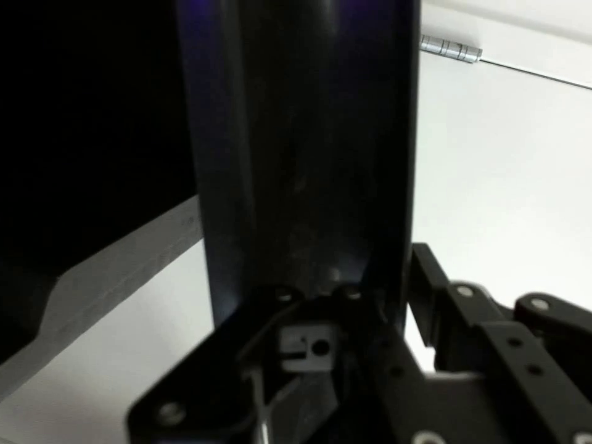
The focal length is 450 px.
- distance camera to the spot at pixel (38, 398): 0.85 metres
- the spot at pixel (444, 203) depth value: 0.63 metres
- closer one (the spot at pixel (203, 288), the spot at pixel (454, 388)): the spot at pixel (454, 388)
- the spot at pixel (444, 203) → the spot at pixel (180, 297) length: 0.43 metres
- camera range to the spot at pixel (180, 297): 0.73 metres
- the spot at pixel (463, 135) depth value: 0.60 metres
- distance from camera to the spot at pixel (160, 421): 0.08 metres
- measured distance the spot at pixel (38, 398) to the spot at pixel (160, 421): 0.93 metres
